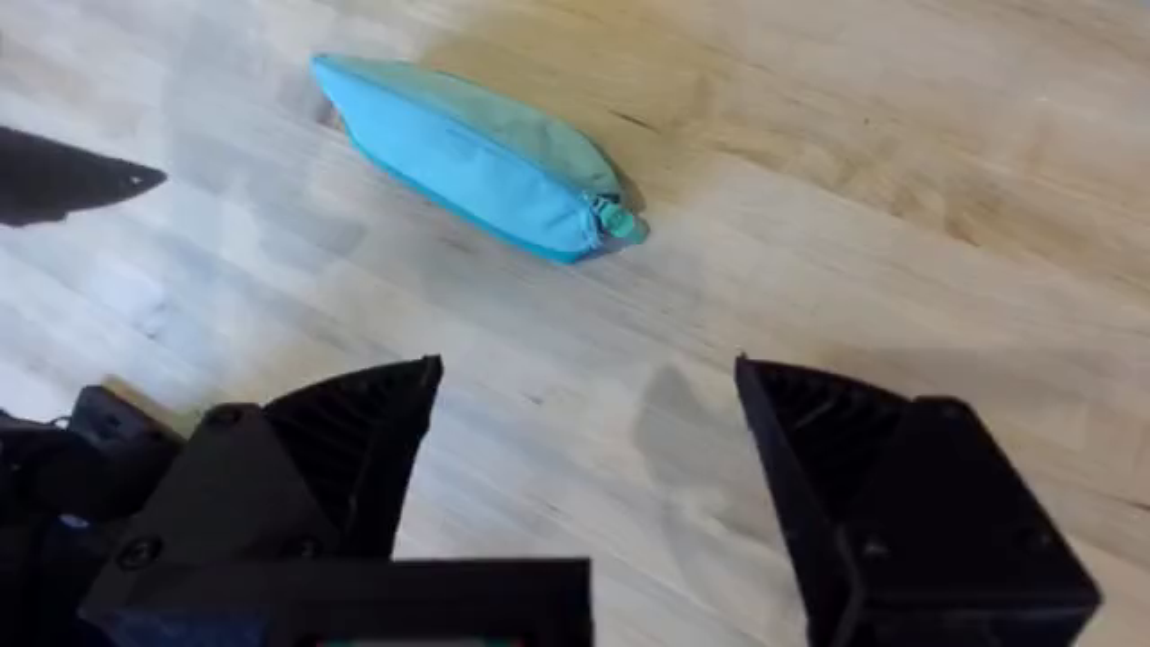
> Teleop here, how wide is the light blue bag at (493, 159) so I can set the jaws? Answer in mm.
About 85 millimeters
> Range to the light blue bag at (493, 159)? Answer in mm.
About 406 millimeters
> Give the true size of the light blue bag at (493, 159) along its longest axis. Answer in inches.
About 9.6 inches
